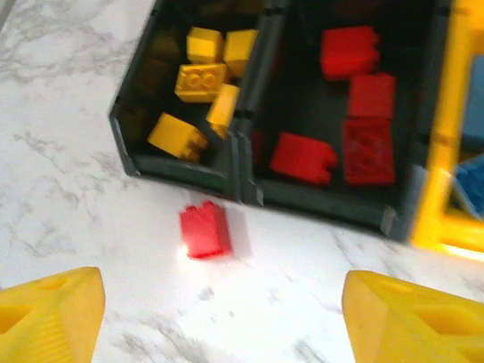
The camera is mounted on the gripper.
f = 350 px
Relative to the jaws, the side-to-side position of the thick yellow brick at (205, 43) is 0.020m to the left.
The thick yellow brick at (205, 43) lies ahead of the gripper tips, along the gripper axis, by 0.291m.
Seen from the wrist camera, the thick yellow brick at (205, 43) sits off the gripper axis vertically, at 0.026m up.
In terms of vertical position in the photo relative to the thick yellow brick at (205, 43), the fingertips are further down.
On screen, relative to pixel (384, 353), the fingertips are higher.
